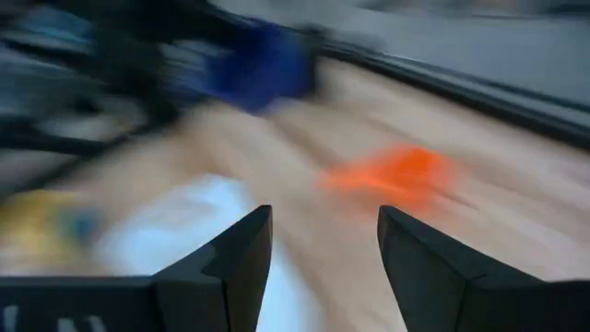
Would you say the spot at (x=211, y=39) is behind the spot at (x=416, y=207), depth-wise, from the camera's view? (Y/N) N
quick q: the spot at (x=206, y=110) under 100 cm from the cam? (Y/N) Y
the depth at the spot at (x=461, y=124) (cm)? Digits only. 42.5
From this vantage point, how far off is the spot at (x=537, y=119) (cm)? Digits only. 37.4
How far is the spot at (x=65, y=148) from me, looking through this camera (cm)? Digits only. 53.9
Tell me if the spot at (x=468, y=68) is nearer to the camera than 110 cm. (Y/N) Y
